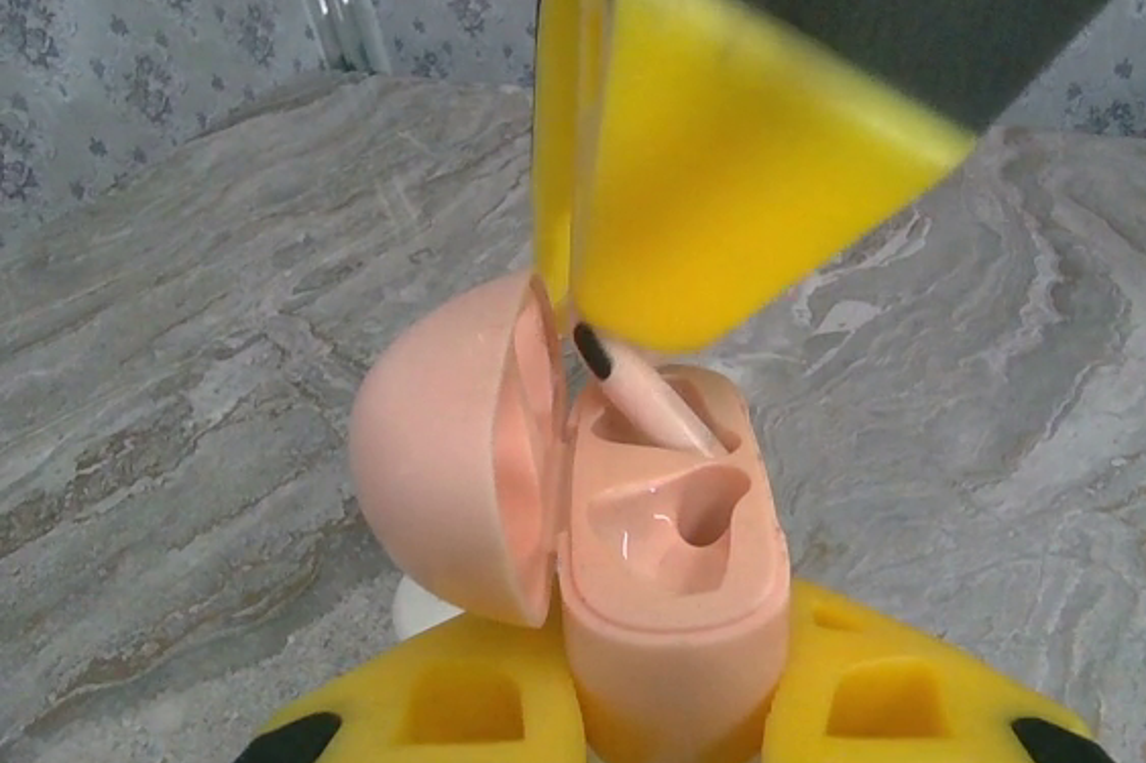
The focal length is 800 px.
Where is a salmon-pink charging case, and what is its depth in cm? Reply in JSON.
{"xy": [491, 495], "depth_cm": 6.1}
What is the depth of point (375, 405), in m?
0.067
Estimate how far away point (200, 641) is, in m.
0.268
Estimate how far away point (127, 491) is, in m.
0.323
